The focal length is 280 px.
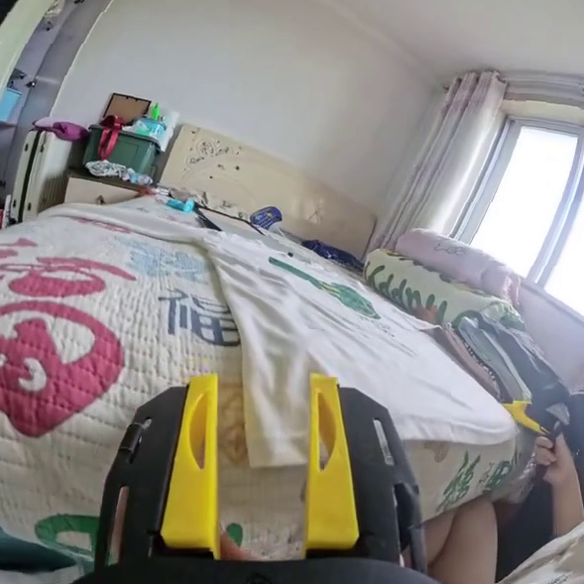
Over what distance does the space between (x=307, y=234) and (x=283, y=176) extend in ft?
3.421

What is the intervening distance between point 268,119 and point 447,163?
2778 mm

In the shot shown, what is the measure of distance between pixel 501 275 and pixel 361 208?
3.177 metres

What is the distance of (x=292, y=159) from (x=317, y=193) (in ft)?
2.330

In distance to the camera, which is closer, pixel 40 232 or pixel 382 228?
pixel 40 232

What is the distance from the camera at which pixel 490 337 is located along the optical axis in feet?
4.727

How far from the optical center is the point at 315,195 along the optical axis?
4721 mm

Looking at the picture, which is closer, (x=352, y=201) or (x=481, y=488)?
(x=481, y=488)

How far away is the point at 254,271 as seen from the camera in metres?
0.994

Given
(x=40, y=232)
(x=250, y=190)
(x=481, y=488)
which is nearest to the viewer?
(x=40, y=232)

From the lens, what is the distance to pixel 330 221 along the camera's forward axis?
4929 mm

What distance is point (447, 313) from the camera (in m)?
2.258

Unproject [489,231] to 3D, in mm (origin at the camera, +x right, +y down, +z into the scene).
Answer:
(2911, -1071, 3636)

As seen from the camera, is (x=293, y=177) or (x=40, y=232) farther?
(x=293, y=177)

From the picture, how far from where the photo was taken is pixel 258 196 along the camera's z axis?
4369 mm

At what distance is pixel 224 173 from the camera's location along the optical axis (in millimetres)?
4084

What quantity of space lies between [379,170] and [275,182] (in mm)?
1958

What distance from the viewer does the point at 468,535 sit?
74.0 centimetres

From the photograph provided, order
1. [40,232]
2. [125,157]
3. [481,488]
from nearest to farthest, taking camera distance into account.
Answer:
1. [40,232]
2. [481,488]
3. [125,157]

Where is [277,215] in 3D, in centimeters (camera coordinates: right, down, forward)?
(-22.1, -123.1, 446.9)

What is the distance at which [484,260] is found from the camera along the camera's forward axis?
2388 mm

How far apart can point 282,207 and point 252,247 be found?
3348 mm

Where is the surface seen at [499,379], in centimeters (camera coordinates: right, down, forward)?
(111.6, 38.0, 120.3)
